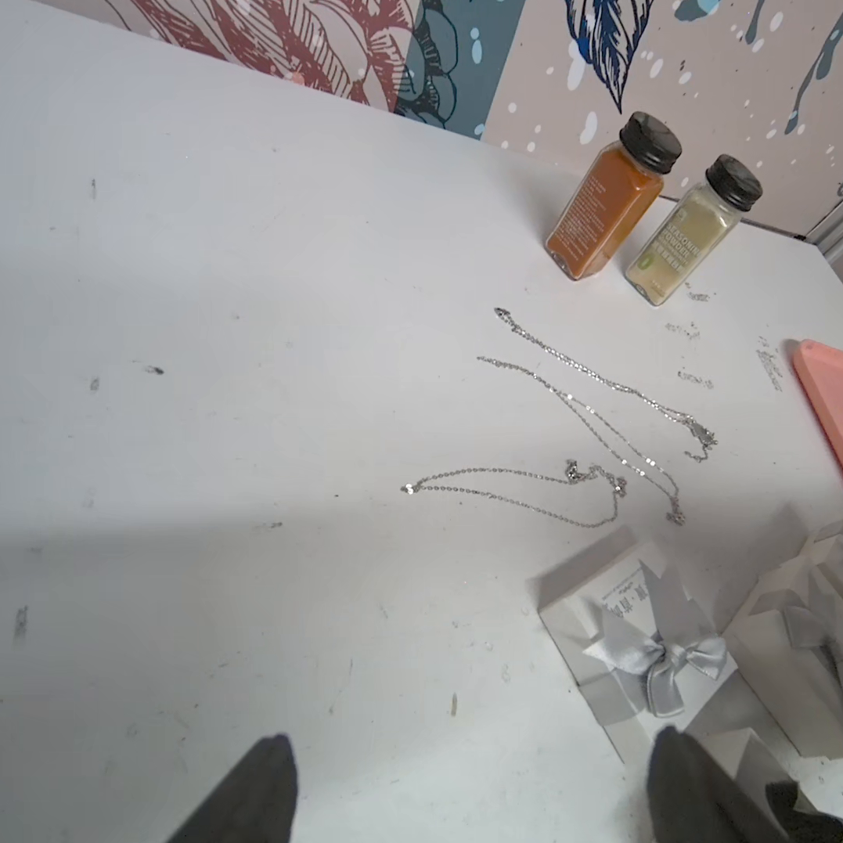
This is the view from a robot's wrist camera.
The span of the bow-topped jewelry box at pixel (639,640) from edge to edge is 76 mm.
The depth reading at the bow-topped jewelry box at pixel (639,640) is 244 mm.
